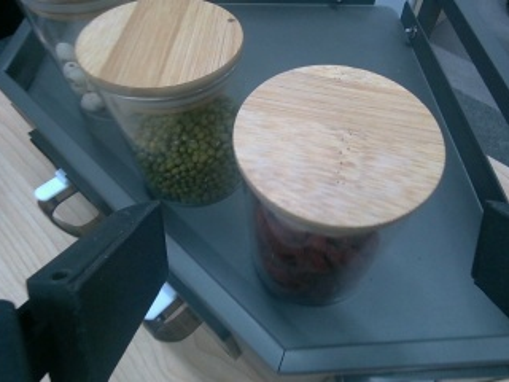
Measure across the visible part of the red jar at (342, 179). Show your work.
True span ~ 5.6 cm
Edge pixels: (255, 196), (444, 161)
Apparent span = sqrt((444 - 255)**2 + (196 - 161)**2) = 192 px
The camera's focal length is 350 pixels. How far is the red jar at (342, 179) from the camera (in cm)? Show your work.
Depth = focal length * true span / apparent span = 350 * 5.6 / 192 = 10.2 cm
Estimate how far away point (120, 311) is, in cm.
7.0
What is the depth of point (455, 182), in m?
0.202
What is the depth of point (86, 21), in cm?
16.1
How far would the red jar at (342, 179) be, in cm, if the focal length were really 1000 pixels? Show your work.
Depth = focal length * true span / apparent span = 1000 * 5.6 / 192 = 29.2 cm
